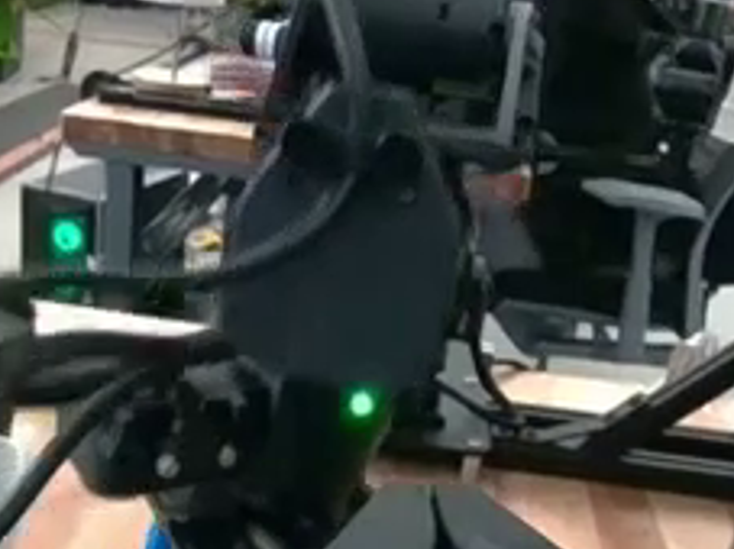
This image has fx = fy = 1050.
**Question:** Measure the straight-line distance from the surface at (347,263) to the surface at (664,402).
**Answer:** It comes to 46.8 cm.

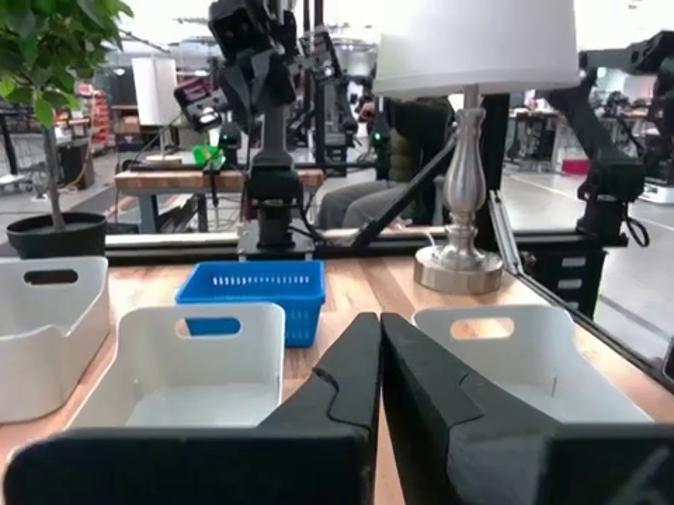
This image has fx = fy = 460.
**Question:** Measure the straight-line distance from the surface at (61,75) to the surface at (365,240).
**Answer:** It comes to 48.2 cm.

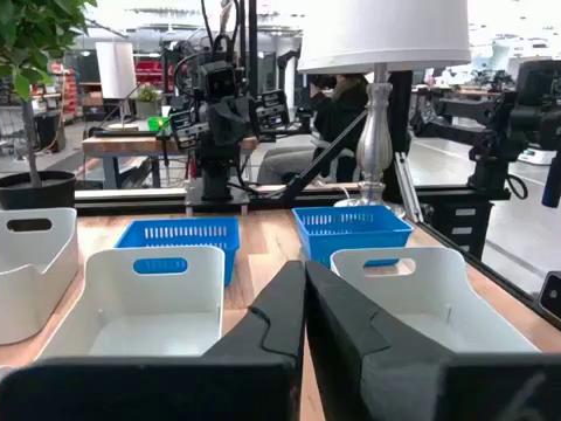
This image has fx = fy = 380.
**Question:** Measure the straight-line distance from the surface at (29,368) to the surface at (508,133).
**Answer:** It comes to 92.1 cm.

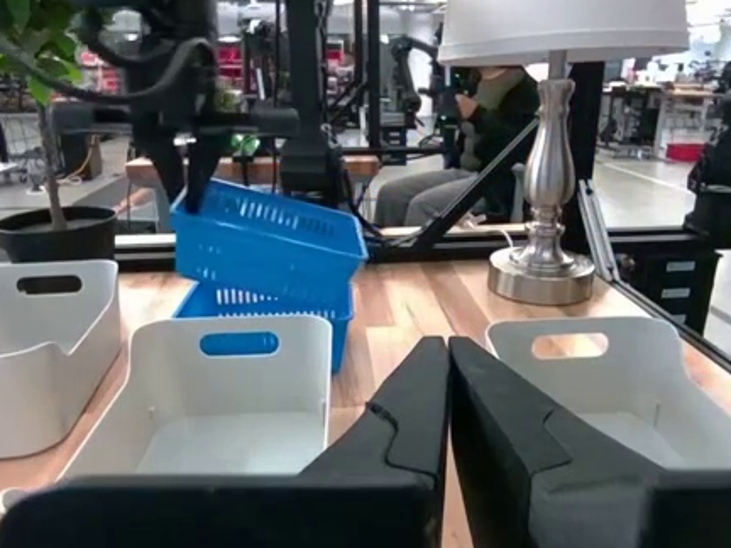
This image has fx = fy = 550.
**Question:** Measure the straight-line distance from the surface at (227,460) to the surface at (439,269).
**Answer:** It comes to 42.5 cm.

